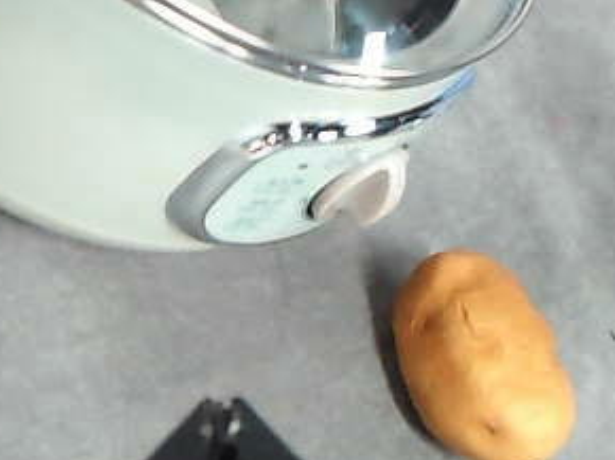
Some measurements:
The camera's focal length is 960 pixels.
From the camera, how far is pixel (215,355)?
Pixel (215,355) sits about 37.4 cm away.
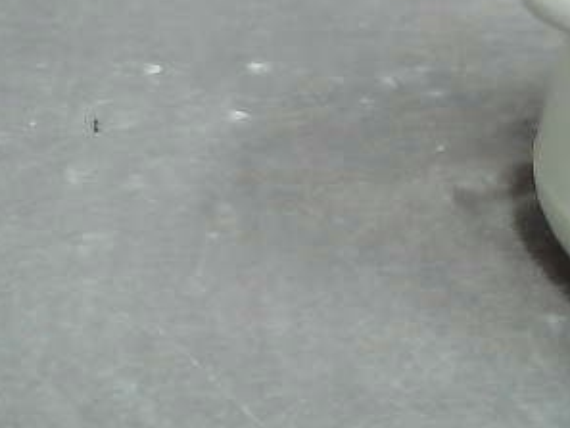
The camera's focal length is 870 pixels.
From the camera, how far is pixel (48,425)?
Pixel (48,425) sits about 27.7 cm away.
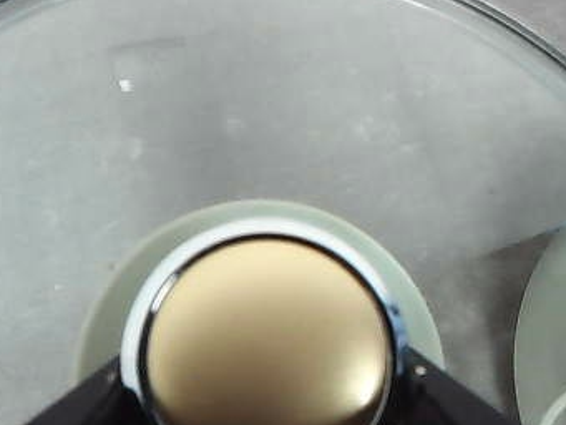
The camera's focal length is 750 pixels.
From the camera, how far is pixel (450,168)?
Pixel (450,168) sits about 48.7 cm away.
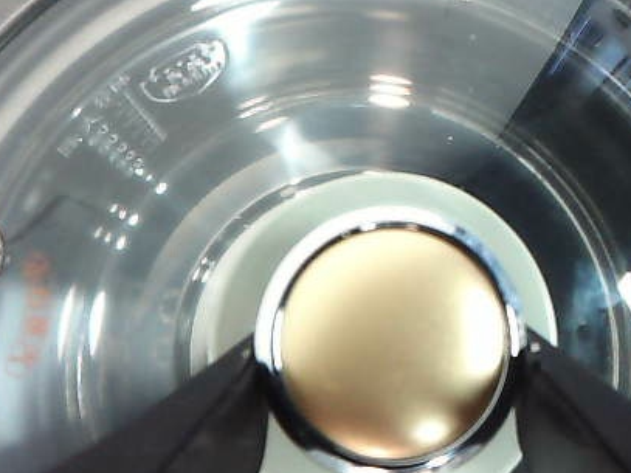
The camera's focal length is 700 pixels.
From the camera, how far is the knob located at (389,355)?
The knob located at (389,355) sits about 10.8 cm away.
